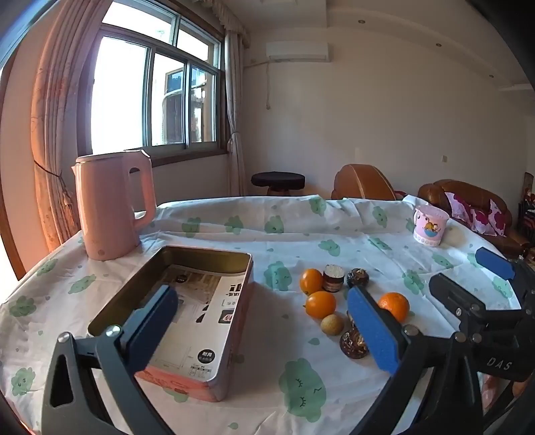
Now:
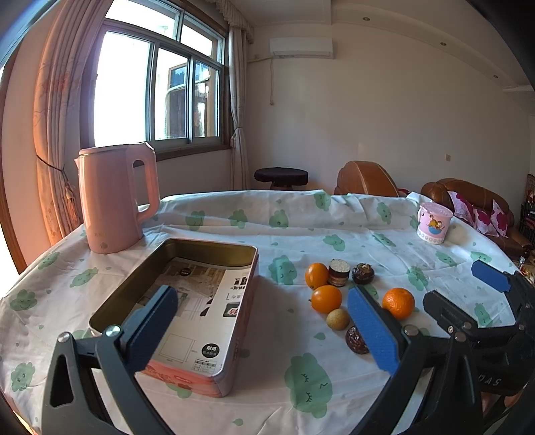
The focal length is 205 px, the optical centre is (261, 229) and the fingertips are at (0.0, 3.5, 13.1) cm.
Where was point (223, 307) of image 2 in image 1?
[218, 314]
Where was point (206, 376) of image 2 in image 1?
[201, 381]
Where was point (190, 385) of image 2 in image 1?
[186, 390]
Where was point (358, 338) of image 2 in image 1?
[352, 344]
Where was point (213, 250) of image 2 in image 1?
[209, 257]
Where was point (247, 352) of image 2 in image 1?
[242, 358]
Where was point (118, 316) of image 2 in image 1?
[116, 322]
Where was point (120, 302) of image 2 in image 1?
[118, 309]
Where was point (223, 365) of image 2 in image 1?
[218, 371]
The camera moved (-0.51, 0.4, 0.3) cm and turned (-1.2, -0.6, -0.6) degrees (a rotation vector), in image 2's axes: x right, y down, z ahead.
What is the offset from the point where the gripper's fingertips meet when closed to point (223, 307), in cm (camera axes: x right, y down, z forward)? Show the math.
Same point in image 1: (218, 314)
Lens distortion: small
Corrected for the turn = (218, 314) rotated by (1.2, 0.6, 0.6) degrees = (220, 308)
Parallax in x = 220 - 223 = -3 px, too small to triangulate
Estimated depth ≈ 23.6 cm
Right of the camera ≈ -4.7 cm
Down from the camera ≈ 9.7 cm
Offset = (right, down, depth) - fingertips = (-4.7, 9.7, 23.6) - (0.0, 3.5, 13.1) = (-4.7, 6.2, 10.5) cm
Between the fingers? no
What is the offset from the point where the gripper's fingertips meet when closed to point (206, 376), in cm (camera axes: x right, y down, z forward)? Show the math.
Same point in image 1: (201, 381)
Lens distortion: too large to triangulate
Estimated depth ≈ 11.3 cm
Right of the camera ≈ -3.9 cm
Down from the camera ≈ 10.4 cm
Offset = (right, down, depth) - fingertips = (-3.9, 10.4, 11.3) - (0.0, 3.5, 13.1) = (-3.9, 6.9, -1.8) cm
Between the fingers? no
